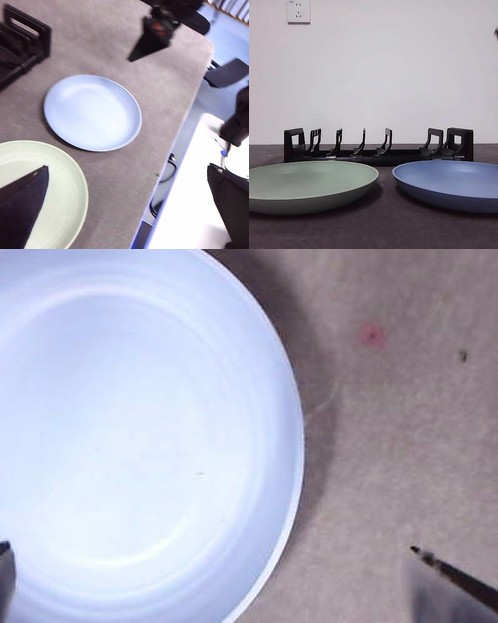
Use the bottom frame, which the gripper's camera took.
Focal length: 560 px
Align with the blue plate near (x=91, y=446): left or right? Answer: For the blue plate near (x=91, y=446), it's left.
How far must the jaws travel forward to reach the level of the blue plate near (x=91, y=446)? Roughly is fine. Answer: Around 0.14 metres to go.
